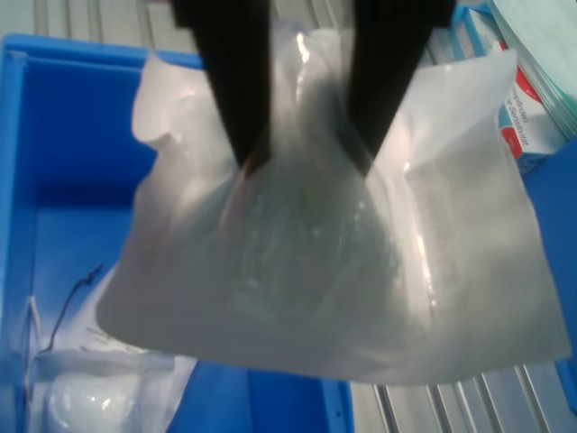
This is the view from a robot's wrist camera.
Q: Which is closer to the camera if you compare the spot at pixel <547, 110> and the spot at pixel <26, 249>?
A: spot at pixel <26, 249>
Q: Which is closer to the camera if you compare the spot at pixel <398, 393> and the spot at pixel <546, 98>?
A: spot at pixel <398, 393>
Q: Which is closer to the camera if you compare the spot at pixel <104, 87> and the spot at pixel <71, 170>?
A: spot at pixel <104, 87>
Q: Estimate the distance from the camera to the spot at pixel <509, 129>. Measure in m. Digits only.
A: 0.448
